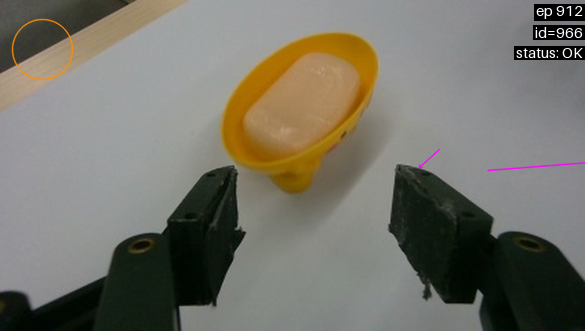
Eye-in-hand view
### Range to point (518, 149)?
That's 230 millimeters.

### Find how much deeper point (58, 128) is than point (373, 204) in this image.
About 53 millimeters.

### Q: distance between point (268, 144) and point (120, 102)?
Somewhere around 166 millimeters.

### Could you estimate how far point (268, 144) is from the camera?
Around 202 millimeters.

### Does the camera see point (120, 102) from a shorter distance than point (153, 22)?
yes

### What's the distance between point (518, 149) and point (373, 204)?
It's about 126 millimeters.

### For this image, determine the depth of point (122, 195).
Approximately 224 millimeters.

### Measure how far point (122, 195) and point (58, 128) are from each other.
It comes to 103 millimeters.

